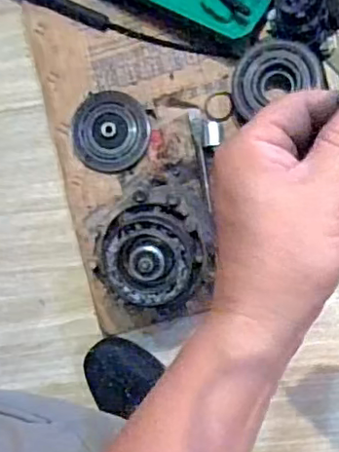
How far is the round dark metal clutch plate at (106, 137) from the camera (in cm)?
77.5
